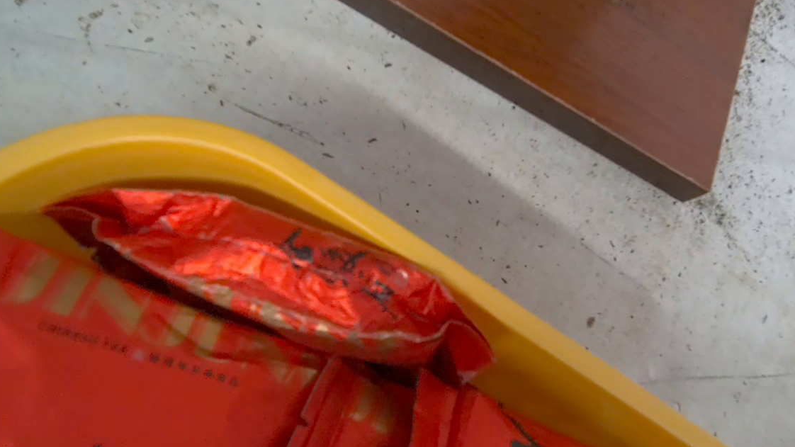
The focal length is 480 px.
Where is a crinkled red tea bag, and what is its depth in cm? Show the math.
Position in the image: (339, 295)
Endpoints: (67, 200), (489, 348)
Size in the image = √((489 − 67)² + (348 − 200)²) = 447 px
Real size ≈ 9.4 cm
Depth = focal length × real size ÷ size in the image = 480 × 9.4 ÷ 447 = 10.1 cm
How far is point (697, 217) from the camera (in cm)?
21.8
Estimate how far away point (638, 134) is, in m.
0.19
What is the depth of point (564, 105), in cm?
18.8
